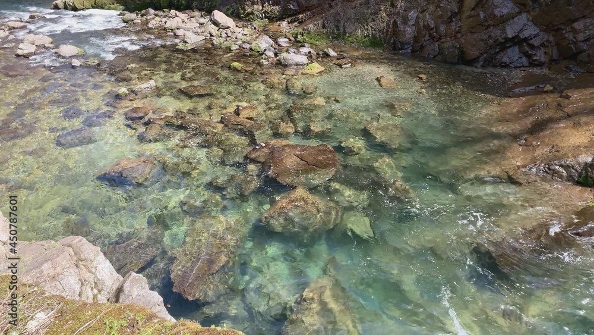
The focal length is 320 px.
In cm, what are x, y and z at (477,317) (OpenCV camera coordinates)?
(281, 233, 506)

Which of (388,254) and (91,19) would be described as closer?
(388,254)

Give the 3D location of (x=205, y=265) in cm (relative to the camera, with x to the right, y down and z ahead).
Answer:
(-166, 177, 586)

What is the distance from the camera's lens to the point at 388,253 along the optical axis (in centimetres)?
622

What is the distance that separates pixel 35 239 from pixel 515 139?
38.5 ft

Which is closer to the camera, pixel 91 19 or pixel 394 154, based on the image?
pixel 394 154

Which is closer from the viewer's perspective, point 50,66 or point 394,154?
point 394,154

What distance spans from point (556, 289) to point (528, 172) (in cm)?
323

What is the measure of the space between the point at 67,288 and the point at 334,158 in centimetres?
612

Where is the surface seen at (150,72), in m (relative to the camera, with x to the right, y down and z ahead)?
(-6.52, -4.23, 14.46)

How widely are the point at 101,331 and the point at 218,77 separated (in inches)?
477

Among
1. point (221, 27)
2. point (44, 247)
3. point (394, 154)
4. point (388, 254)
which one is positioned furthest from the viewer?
point (221, 27)

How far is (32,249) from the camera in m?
4.87

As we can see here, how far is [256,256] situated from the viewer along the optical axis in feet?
20.6

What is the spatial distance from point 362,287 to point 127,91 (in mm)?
11043

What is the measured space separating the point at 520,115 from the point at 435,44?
7.03m

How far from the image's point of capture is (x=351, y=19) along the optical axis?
1825cm

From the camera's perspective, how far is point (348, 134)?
9.88 m

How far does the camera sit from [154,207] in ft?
24.2

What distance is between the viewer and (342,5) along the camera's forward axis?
19.4m

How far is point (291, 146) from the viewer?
887 centimetres

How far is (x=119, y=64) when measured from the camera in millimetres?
15297

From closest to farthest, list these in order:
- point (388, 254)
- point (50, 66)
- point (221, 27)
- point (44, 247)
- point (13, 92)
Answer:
point (44, 247)
point (388, 254)
point (13, 92)
point (50, 66)
point (221, 27)
